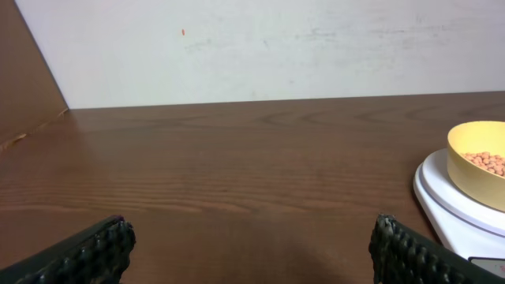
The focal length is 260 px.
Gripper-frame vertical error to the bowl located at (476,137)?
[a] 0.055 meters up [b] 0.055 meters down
b
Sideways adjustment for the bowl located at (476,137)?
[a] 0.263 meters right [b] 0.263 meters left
a
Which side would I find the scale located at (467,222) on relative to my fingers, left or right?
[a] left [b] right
b
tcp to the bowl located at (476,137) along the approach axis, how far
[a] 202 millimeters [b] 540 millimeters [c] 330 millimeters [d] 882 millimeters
a
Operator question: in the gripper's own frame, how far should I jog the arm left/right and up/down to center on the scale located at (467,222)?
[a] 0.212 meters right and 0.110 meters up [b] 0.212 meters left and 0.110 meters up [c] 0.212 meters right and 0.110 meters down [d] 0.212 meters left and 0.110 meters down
c
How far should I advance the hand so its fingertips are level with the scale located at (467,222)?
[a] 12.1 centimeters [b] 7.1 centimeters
a
